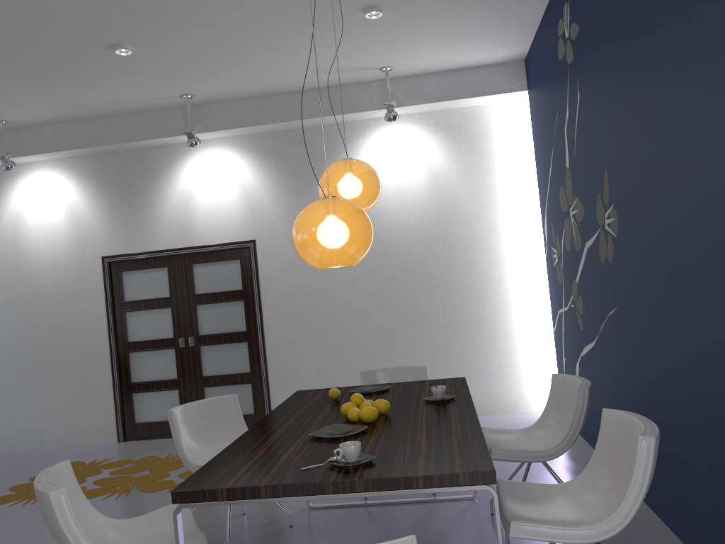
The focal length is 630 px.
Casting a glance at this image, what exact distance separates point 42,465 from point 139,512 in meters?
2.38

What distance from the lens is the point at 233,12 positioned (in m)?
4.54

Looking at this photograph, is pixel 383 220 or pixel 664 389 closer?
pixel 664 389

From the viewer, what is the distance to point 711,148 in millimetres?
2401

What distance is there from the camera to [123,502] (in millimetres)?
4721

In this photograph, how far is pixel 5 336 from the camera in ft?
23.3

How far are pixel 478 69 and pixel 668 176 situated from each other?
374cm

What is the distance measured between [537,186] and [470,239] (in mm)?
866

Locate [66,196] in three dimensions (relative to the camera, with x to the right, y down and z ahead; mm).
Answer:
(-3310, -844, 7030)

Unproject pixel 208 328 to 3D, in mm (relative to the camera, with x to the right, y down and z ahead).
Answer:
(-1682, 615, 6860)

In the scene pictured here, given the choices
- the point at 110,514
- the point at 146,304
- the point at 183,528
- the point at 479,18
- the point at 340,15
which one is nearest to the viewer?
the point at 183,528

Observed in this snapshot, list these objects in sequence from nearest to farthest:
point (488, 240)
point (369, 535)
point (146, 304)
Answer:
1. point (369, 535)
2. point (488, 240)
3. point (146, 304)

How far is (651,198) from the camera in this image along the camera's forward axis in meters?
3.09

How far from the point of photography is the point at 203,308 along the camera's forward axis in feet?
22.5

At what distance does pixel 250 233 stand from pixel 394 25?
2761 millimetres

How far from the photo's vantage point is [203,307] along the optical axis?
687 cm

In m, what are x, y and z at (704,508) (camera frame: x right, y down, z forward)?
(1.54, 1.06, 2.83)

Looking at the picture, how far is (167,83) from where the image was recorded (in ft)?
19.2

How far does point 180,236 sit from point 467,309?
3.20m

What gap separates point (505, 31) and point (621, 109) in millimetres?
2318

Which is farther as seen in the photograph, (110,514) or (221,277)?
(221,277)

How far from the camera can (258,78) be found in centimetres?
595

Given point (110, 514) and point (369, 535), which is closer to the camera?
point (369, 535)
